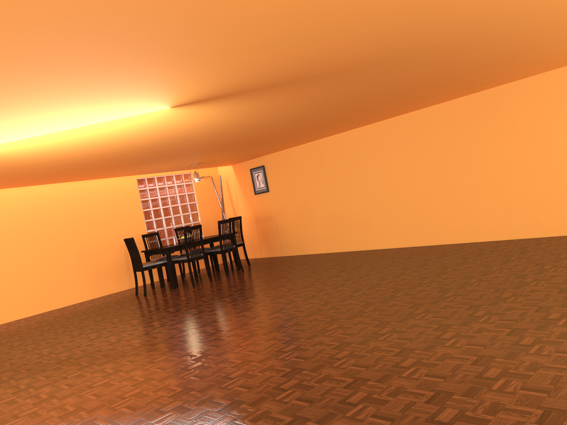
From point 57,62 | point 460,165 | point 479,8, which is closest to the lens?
point 57,62

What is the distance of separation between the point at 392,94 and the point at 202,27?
2.94 metres

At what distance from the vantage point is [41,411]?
2712 millimetres

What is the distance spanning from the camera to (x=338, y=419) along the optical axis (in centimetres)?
195

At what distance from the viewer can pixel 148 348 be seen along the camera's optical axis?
3681mm

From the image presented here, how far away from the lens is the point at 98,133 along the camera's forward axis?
3957mm

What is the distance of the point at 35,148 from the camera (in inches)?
162

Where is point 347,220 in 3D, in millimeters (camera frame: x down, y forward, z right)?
(117, 7176, 935)

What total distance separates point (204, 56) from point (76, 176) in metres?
4.43

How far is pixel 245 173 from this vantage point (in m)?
8.62

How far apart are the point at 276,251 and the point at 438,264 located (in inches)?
152

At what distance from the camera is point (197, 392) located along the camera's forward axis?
2560 mm

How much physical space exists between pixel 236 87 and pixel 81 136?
148cm

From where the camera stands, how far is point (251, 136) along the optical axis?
5.76m

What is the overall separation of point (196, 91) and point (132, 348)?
2007mm

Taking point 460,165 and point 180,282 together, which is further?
point 180,282

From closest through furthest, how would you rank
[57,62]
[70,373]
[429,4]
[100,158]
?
[57,62] < [429,4] < [70,373] < [100,158]

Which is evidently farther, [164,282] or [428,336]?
[164,282]

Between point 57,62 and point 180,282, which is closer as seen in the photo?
point 57,62

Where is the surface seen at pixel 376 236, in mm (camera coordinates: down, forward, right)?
(336, 6853, 1302)

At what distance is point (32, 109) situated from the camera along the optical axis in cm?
295

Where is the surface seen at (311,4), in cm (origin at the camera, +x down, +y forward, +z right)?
(-90, 213, 12)

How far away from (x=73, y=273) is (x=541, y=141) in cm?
631
